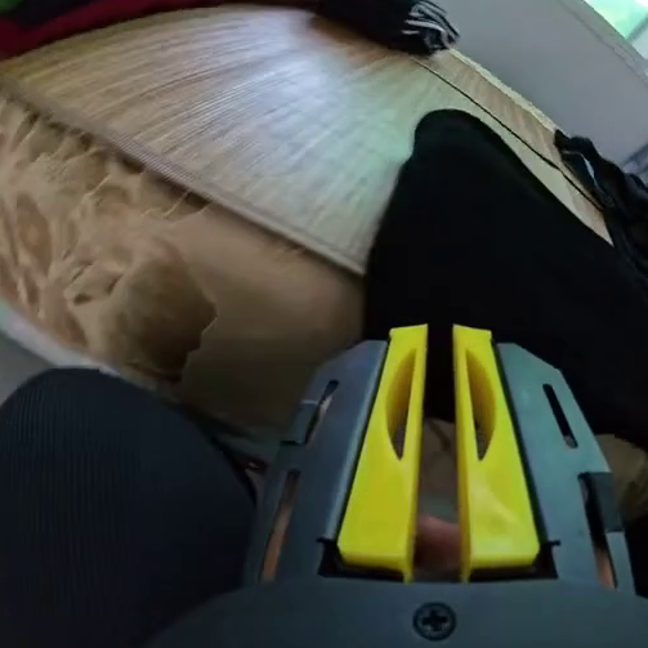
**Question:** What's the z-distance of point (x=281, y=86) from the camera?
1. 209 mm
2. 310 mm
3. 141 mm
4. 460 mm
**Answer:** 4

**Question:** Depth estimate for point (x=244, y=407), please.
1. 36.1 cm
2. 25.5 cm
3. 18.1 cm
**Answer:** 1

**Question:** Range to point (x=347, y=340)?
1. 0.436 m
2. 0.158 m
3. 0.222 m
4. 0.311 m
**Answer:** 4

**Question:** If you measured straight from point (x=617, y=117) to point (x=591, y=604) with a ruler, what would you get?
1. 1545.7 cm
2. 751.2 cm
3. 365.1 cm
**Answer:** 3

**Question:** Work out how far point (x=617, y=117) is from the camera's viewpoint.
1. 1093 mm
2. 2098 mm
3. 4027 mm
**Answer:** 2

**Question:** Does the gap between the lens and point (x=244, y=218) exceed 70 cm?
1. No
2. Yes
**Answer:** 1

